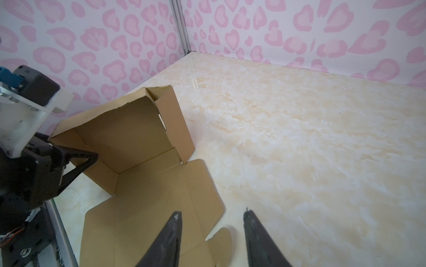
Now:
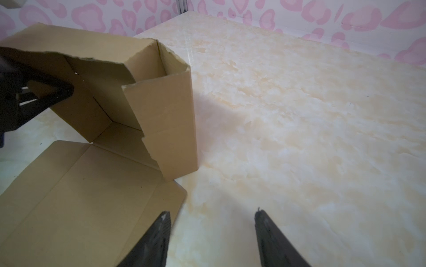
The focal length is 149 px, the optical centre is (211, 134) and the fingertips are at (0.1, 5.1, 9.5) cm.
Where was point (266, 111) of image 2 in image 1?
[255, 133]
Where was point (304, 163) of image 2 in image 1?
[284, 173]
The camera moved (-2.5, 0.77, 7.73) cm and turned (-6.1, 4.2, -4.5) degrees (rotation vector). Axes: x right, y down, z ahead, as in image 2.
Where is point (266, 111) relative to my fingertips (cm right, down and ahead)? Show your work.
Match in image 1: (255, 133)
Lens distortion: small
With the camera's turn undone = (255, 133) rotated by (6.1, -4.2, 4.5) degrees = (244, 120)
Shift in x = 244 - 266 = -22 px
Pixels from centre = 244 - 211 = 33 px
Depth = (focal length * move right - pixels from centre * move ahead) / shift = (149 * (-2.5) - 33 * 7.73) / (-22) = (-372.5 - 255.09) / (-22) = -627.59 / (-22) = 28.5 cm
Right of the camera ~ 10.5 cm
Down from the camera ~ -4.0 cm
From the fingertips = (right, down, depth) - fingertips = (10.5, -4.0, 28.5) - (0.1, 5.1, 9.5) = (10.4, -9.1, 19.0) cm
Between the fingers? no
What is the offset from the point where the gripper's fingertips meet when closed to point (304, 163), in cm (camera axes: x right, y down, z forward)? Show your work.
Match in image 1: (284, 173)
Lens distortion: small
With the camera's turn undone = (284, 173) rotated by (6.1, -4.2, 4.5) degrees = (267, 160)
Shift in x = 267 - 304 = -37 px
Pixels from centre = 267 - 211 = 56 px
Depth = (focal length * move right - pixels from centre * move ahead) / shift = (149 * (-2.5) - 56 * 7.73) / (-37) = (-372.5 - 432.88) / (-37) = -805.38 / (-37) = 21.8 cm
Right of the camera ~ 13.6 cm
Down from the camera ~ 4.0 cm
From the fingertips = (right, down, depth) - fingertips = (13.6, 4.0, 21.8) - (0.1, 5.1, 9.5) = (13.5, -1.1, 12.3) cm
Between the fingers? no
